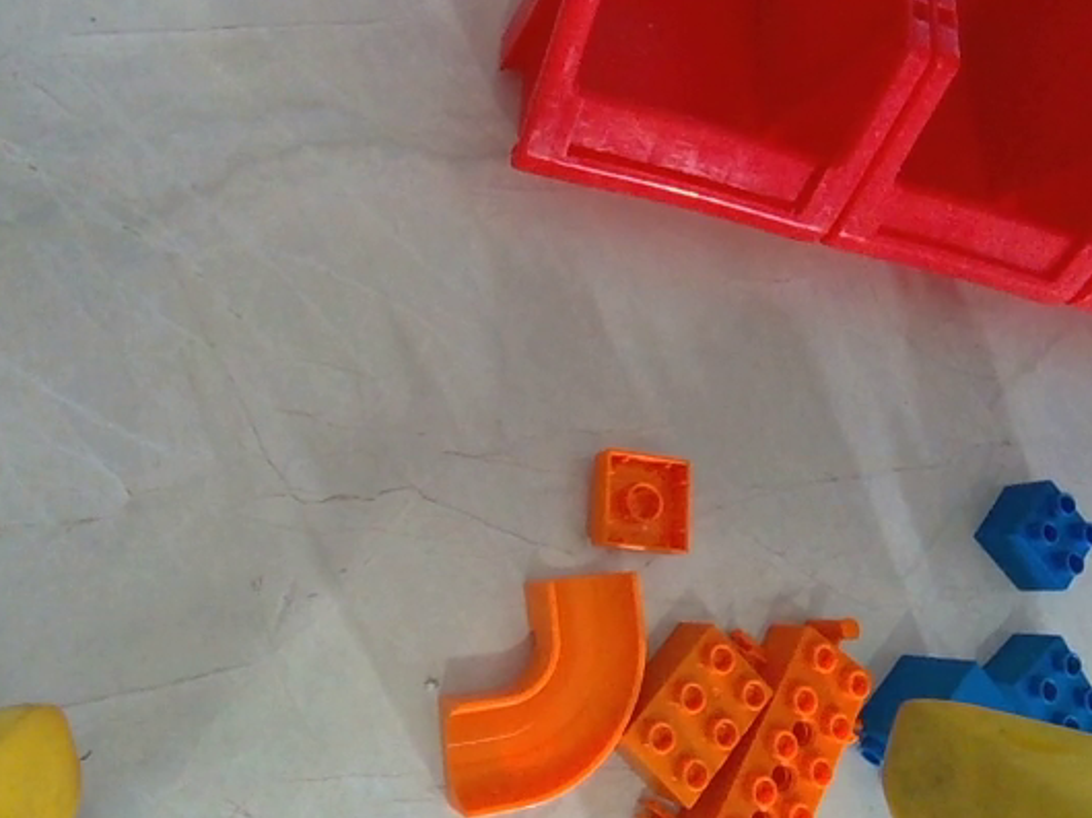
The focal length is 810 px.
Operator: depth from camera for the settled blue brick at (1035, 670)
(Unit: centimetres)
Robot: around 29.9 centimetres
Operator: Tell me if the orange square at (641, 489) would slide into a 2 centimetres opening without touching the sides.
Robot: no
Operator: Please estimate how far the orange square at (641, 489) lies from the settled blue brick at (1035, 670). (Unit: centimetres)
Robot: around 17.1 centimetres
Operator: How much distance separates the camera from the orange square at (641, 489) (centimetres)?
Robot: around 27.1 centimetres
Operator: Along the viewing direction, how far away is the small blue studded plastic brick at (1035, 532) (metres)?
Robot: around 0.307 metres
